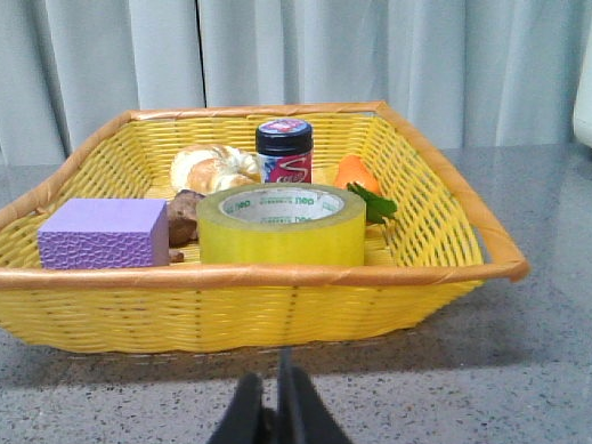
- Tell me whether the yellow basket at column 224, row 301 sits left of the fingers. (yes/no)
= Yes
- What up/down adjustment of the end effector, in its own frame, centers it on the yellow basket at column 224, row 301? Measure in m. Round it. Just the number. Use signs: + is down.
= 0.04
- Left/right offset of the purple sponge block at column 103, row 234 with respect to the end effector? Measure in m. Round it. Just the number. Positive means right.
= -0.09
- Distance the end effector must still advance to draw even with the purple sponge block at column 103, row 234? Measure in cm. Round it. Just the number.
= 19
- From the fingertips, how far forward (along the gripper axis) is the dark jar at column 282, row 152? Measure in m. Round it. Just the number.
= 0.35
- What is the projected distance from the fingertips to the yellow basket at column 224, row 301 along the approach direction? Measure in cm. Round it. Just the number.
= 15
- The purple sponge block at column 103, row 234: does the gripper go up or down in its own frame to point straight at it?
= down
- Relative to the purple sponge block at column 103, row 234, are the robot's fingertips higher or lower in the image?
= Lower
